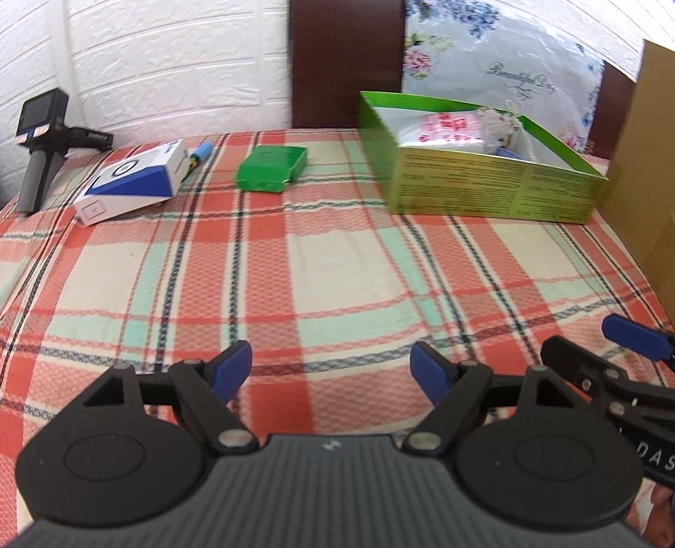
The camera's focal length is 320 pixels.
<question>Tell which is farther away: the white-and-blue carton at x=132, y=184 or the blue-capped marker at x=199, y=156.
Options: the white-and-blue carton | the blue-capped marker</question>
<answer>the blue-capped marker</answer>
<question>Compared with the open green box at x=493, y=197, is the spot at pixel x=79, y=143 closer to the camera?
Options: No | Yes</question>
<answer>No</answer>
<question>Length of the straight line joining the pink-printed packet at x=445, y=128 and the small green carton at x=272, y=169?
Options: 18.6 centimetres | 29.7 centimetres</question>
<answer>18.6 centimetres</answer>
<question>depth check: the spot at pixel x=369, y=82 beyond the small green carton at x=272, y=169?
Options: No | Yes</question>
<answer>Yes</answer>
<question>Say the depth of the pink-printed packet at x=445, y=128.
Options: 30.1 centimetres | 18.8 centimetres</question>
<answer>30.1 centimetres</answer>
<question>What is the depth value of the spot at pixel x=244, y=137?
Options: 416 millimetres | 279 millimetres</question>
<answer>416 millimetres</answer>
